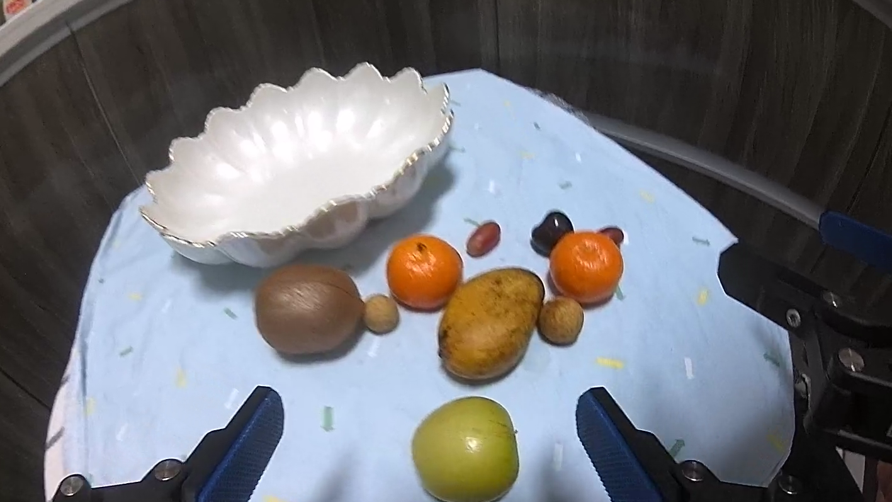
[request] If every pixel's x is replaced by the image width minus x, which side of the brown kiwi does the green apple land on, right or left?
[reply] left
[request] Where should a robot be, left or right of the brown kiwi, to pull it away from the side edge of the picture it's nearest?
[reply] right
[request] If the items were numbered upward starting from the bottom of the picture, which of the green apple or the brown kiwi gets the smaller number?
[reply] the green apple
